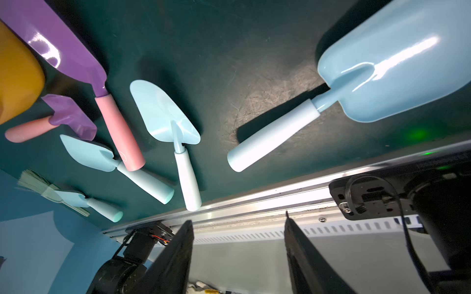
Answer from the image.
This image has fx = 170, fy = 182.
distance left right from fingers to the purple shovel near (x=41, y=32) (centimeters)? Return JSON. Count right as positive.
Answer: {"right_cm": -19.4}
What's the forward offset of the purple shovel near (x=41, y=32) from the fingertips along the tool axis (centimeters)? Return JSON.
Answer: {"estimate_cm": 12.6}
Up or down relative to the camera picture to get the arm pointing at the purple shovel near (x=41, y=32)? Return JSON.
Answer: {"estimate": "up"}
